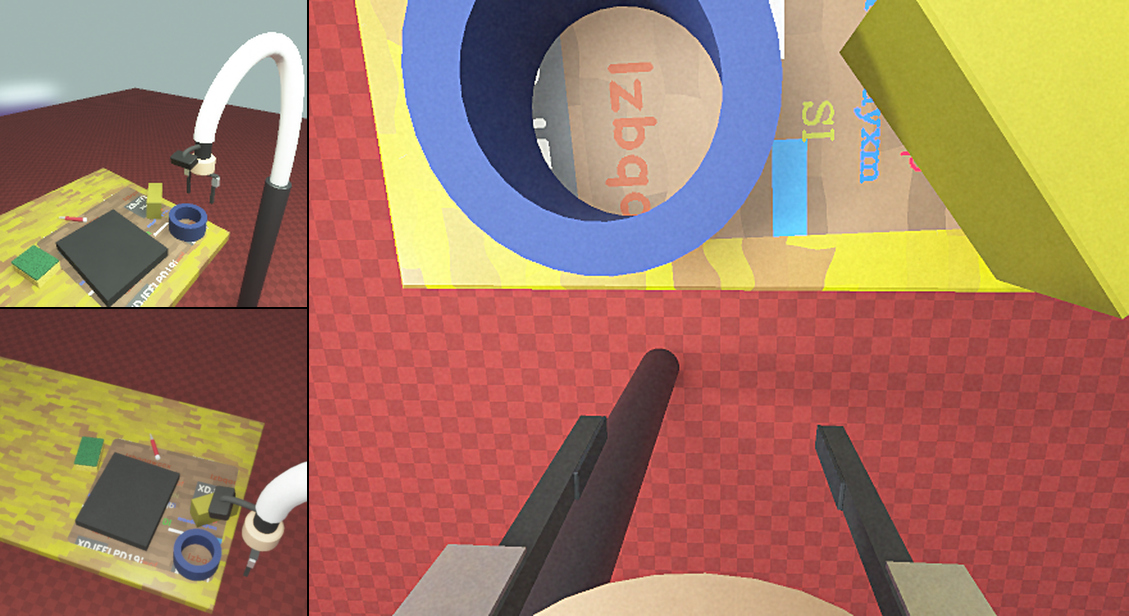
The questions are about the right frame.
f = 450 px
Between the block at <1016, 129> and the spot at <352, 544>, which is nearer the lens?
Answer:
the block at <1016, 129>
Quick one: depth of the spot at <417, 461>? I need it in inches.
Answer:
44.5 in
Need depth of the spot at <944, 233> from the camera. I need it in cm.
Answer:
18.3 cm
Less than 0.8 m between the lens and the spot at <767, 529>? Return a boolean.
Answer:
false
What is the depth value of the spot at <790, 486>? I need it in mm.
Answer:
1110 mm
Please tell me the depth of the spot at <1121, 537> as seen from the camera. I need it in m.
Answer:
1.111 m
